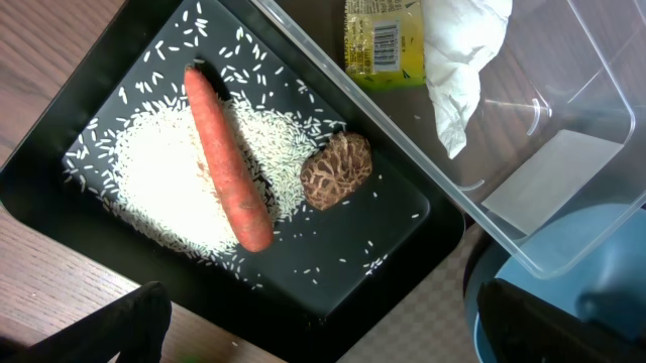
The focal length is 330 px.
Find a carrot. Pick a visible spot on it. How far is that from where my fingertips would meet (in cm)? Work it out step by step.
Where the fingertips would meet: pixel (322, 298), depth ≈ 9.5 cm
Carrot: pixel (245, 210), depth ≈ 23.0 cm
Forward = object depth - fingertip depth = 23.0 - 9.5 = 13.5 cm
Right of the fingertips ≈ -5.5 cm
Down from the fingertips ≈ -1.4 cm
Straight-line distance = sqrt(forward^2 + right^2 + down^2) = sqrt(13.5^2 + (-5.5)^2 + (-1.4)^2) = 14.6 cm
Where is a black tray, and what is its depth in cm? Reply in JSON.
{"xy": [304, 319], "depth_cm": 30.9}
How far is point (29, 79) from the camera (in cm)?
20.7
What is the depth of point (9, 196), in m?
0.190
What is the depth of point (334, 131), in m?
0.251
